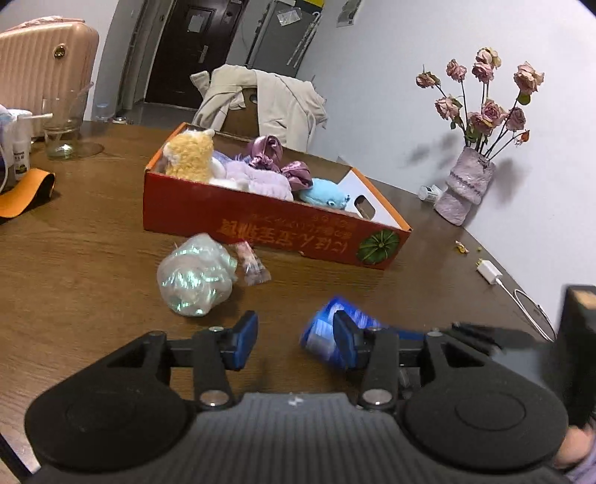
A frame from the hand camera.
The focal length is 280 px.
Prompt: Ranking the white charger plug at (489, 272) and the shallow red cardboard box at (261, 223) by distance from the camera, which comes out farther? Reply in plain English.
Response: The white charger plug sits farther back.

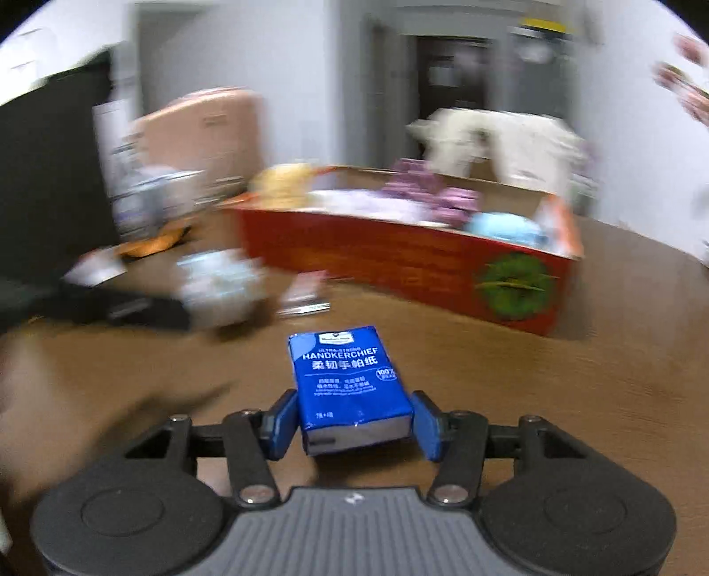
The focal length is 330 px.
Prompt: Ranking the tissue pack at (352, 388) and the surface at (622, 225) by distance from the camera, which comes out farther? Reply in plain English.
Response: The surface at (622, 225) sits farther back.

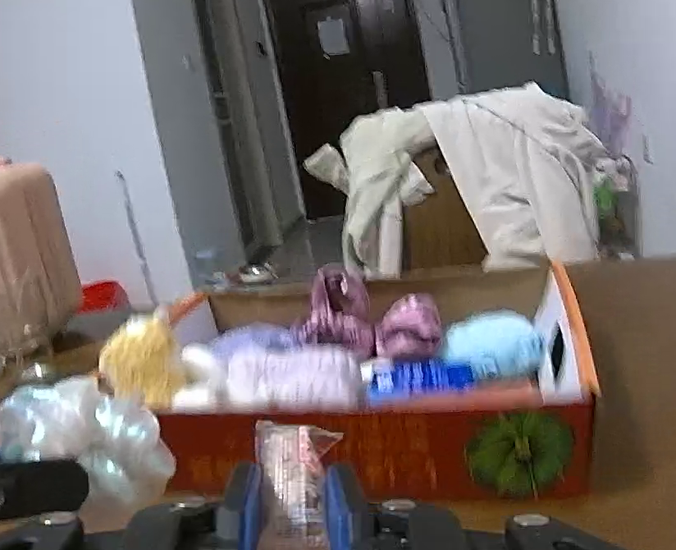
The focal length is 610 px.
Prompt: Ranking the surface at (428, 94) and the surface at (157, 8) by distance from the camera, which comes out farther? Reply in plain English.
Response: The surface at (428, 94) sits farther back.

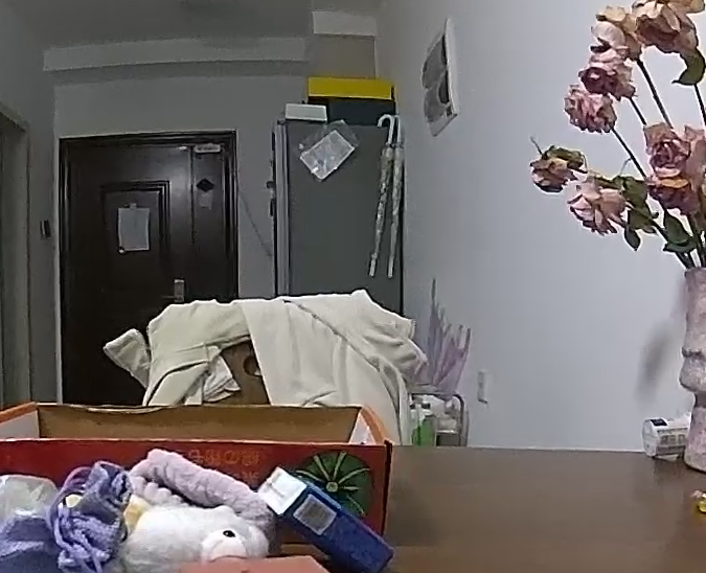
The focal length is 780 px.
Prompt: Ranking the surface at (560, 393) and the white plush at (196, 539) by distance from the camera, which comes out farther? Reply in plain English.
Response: The surface at (560, 393) sits farther back.

